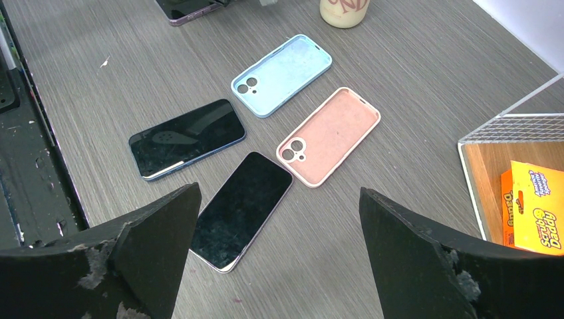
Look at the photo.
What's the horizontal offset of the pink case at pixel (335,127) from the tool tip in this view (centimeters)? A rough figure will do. Should be 8 cm right.
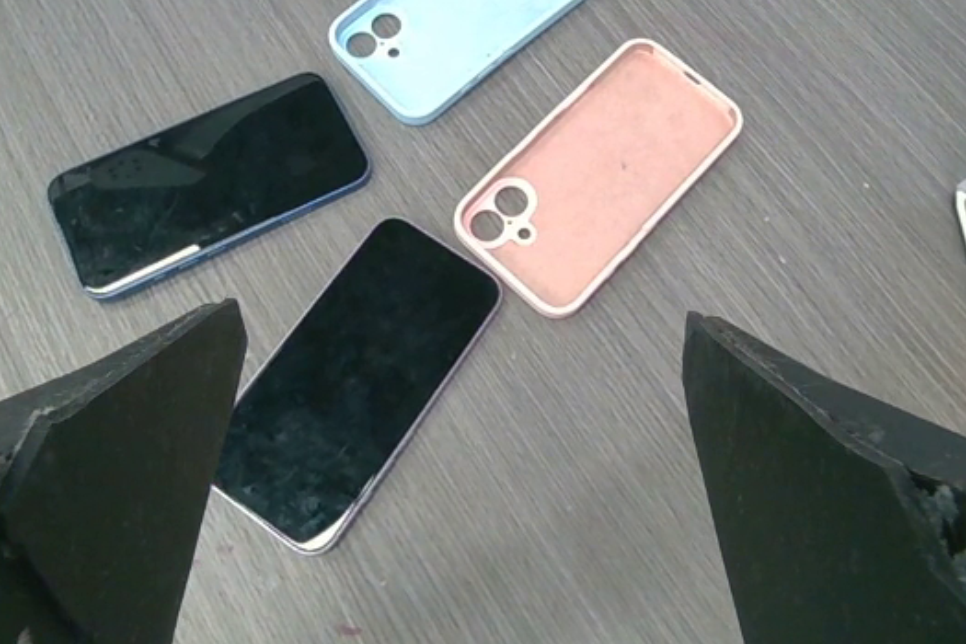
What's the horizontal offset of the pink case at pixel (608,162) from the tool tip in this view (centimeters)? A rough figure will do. Should be 7 cm right.
